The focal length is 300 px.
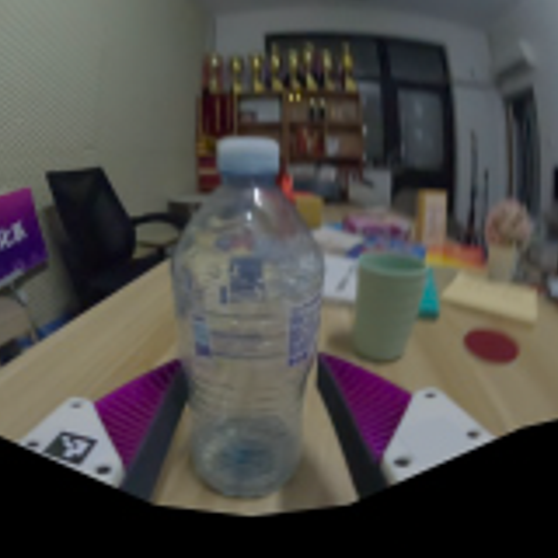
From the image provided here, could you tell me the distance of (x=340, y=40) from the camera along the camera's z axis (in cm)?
280.6

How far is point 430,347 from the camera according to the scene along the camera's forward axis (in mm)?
349

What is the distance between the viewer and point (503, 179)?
313.6cm

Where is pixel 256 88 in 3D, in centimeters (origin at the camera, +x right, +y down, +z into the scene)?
(-22.0, -210.4, 292.0)

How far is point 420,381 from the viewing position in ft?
0.946

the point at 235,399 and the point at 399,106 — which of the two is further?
the point at 399,106

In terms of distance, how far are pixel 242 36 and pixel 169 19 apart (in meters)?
1.240

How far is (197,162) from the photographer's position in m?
3.224

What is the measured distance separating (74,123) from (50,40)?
0.606 metres

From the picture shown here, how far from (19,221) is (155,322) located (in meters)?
1.367

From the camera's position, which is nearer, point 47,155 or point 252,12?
point 47,155

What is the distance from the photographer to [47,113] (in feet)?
3.659

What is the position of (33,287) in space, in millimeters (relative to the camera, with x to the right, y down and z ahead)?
(-1334, 100, 1267)

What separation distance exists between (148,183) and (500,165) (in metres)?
4.287

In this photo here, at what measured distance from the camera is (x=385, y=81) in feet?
9.789

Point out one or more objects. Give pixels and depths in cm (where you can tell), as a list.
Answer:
- pale green cup (388, 305): 30.1 cm
- red round disc (493, 350): 31.7 cm
- worktop (507, 409)
- clear plastic water bottle (242, 322)

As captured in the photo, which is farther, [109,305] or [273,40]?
[273,40]

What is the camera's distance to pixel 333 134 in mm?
3131
